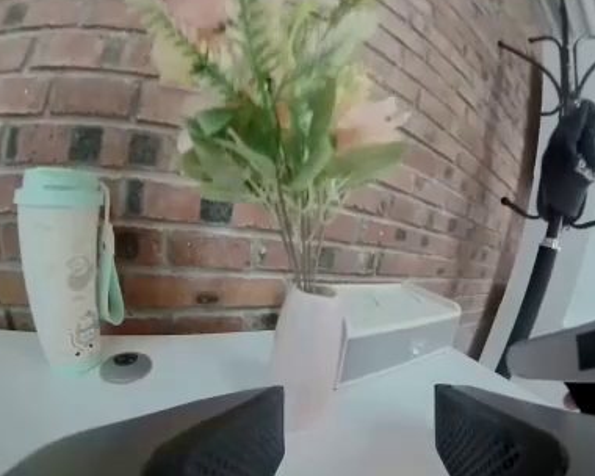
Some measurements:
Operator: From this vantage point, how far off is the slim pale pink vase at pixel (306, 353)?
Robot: around 158 mm
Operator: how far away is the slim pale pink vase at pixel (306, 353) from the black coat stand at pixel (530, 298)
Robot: around 577 mm
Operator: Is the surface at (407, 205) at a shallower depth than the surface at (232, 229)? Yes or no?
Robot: no
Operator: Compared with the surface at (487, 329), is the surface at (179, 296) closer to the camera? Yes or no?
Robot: yes
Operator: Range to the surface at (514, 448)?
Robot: around 25 mm
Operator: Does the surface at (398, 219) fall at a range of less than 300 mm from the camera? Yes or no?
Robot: no
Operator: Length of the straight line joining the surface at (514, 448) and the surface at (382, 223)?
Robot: around 437 mm
